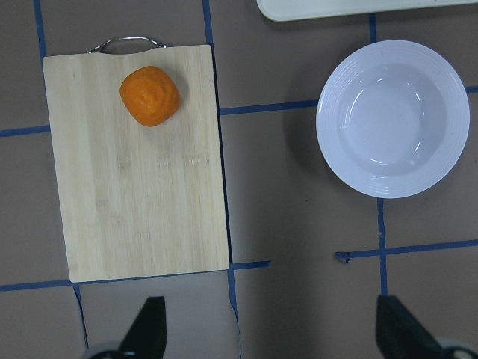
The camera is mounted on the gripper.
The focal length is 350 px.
Query: Scanning the camera image from right to left, does the orange seen at (148, 91) show up earlier than the gripper?
Result: no
Query: Placing a thin print of this photo face up on a lightbox and looking down, which side would the round plate seen at (393, 108) appear on: left or right?
Result: right
